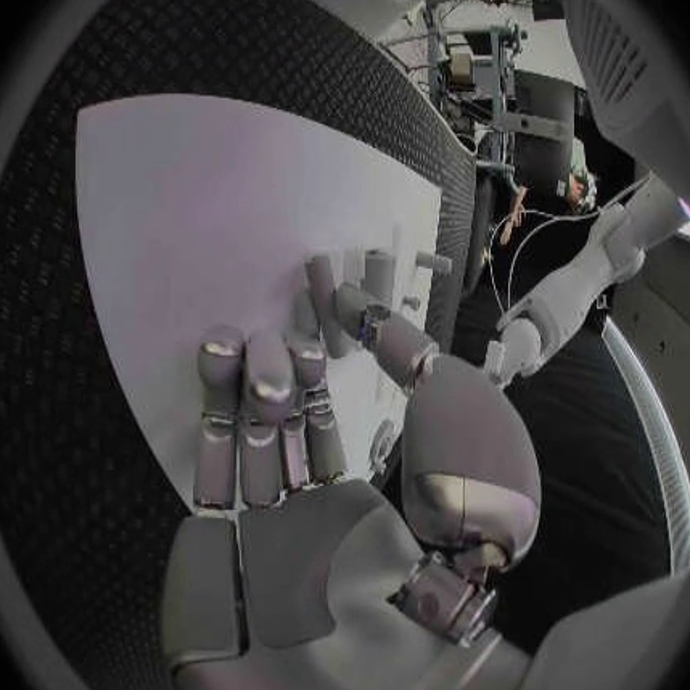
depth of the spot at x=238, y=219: 0.09 m
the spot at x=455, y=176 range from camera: 0.35 m
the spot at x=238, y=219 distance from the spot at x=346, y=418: 0.18 m
